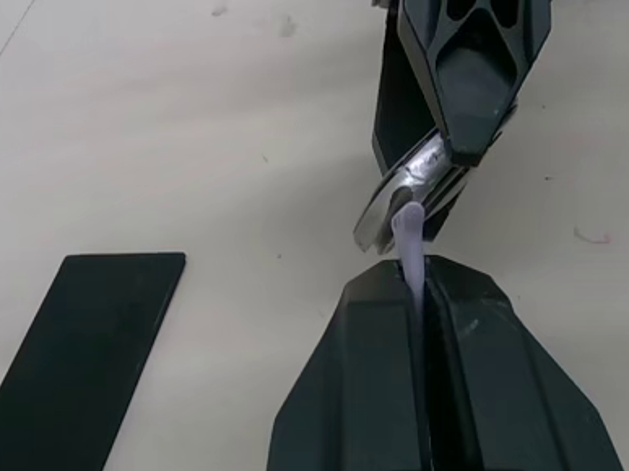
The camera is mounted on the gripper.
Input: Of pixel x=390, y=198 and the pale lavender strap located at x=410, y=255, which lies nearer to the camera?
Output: That's the pale lavender strap located at x=410, y=255.
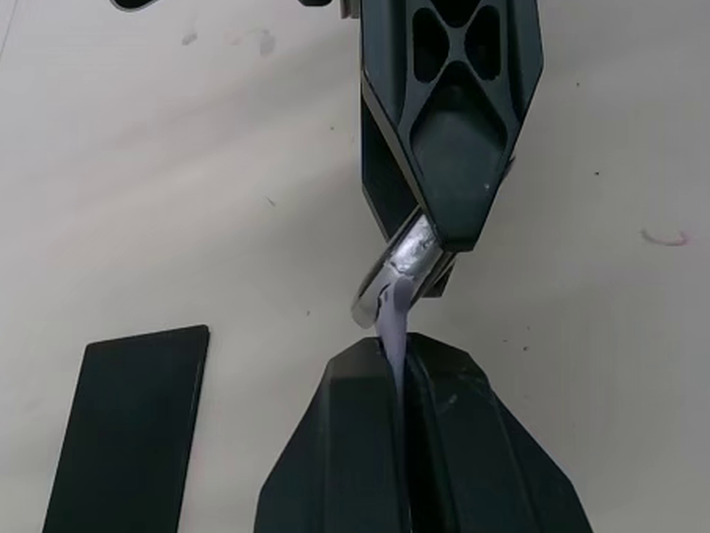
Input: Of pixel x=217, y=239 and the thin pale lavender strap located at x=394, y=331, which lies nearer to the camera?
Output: That's the thin pale lavender strap located at x=394, y=331.
